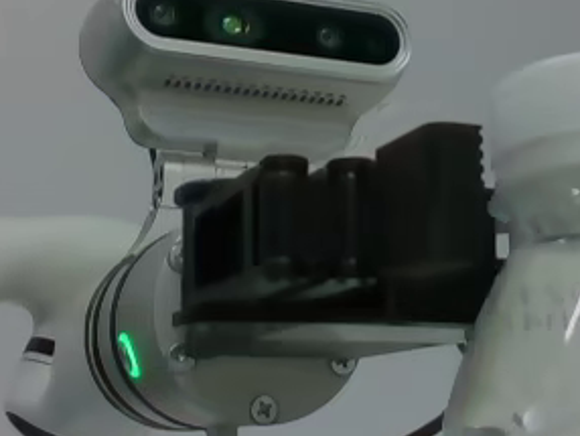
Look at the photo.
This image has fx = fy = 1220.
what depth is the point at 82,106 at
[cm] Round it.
77 cm
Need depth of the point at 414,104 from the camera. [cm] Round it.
81 cm
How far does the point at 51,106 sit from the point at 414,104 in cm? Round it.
23 cm
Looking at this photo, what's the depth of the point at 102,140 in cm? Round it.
77 cm
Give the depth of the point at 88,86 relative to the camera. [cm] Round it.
77 cm
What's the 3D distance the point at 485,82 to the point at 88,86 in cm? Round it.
26 cm
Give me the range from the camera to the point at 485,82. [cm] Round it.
81 cm
